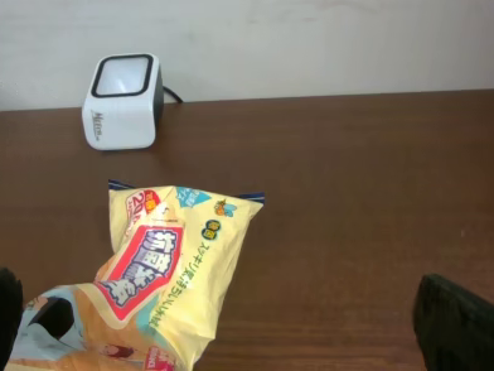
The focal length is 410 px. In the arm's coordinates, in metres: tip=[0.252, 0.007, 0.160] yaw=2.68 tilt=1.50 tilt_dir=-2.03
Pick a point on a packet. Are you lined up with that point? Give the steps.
Packet: at (131, 321)
Spot straight below the gripper: below the image
Error right in the image ~ -0.065 m
Error up in the image ~ 0.101 m
Image right, in the arm's axes = (cos(yaw), sin(yaw)) = (cos(2.68), sin(2.68)) = (-0.895, 0.445)
Image up, in the arm's axes = (-sin(yaw), cos(yaw)) = (-0.445, -0.895)
Move = error right * image right + error up * image up = -0.065 * (-0.895, 0.445) + 0.101 * (-0.445, -0.895) = (0.013, -0.119) m
New position = tip + move = (0.252, 0.007) + (0.013, -0.119) = (0.265, -0.112) m
Length of the move = sqrt(0.013**2 + (-0.119)**2) = 0.120 m
Lined up (within 0.02 m)? 0.120 >= 0.02, so no
